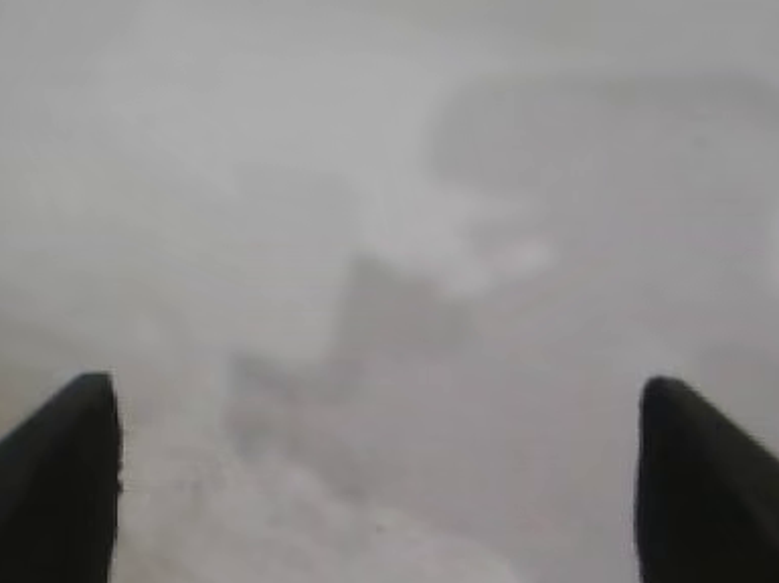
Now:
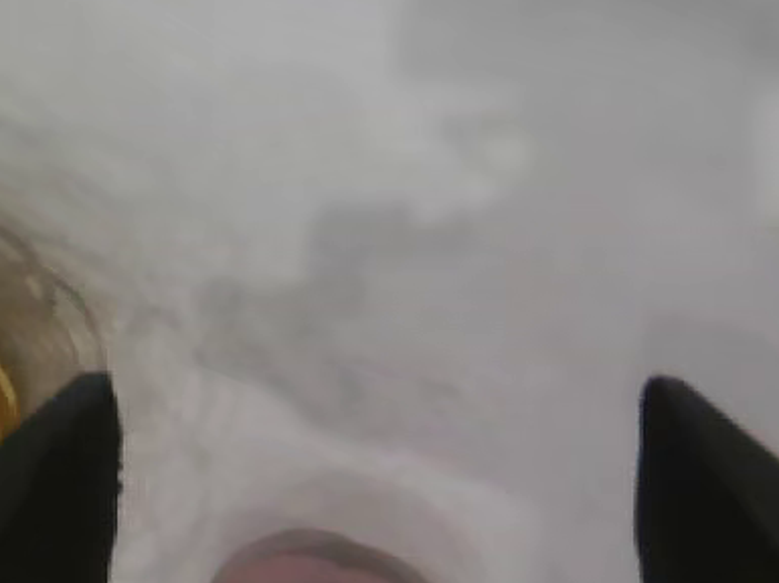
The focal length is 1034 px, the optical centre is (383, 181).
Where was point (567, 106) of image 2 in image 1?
[560, 270]
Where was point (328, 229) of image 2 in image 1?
[341, 398]
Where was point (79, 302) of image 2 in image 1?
hidden
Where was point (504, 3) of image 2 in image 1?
[494, 176]
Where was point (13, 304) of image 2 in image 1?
hidden
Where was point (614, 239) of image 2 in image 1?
[614, 397]
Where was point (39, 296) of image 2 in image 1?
hidden
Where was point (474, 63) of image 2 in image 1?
[470, 233]
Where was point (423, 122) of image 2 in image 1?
[426, 291]
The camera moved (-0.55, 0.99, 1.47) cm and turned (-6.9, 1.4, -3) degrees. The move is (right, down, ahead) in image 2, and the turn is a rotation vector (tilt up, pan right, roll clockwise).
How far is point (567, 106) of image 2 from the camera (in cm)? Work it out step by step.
Same point in image 1: (560, 270)
Lens distortion: small
Corrected for the turn = (560, 270) rotated by (6.9, -1.4, 3) degrees = (532, 154)
Disparity in y = 154 - 106 = 48 px
Pixels from centre = 154 - 181 = -27 px
Depth = (focal length * move down - pixels from centre * move ahead) / disparity = (1034 * 0.99 - (-27) * 1.47) / 48 = (1023.66 - (-39.69)) / 48 = 1063.35 / 48 = 22.2 cm
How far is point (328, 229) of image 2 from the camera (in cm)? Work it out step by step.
Same point in image 1: (341, 398)
Lens distortion: small
Corrected for the turn = (341, 398) rotated by (6.9, -1.4, 3) degrees = (309, 268)
Disparity in y = 268 - 229 = 39 px
Pixels from centre = 268 - 181 = 87 px
Depth = (focal length * move down - pixels from centre * move ahead) / disparity = (1034 * 0.99 - 87 * 1.47) / 39 = (1023.66 - 127.89) / 39 = 895.77 / 39 = 23.0 cm
